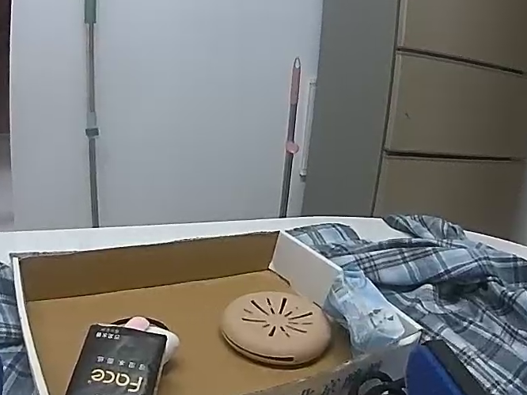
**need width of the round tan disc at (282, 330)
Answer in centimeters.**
About 8 cm

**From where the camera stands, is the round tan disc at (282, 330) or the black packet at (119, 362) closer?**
The black packet

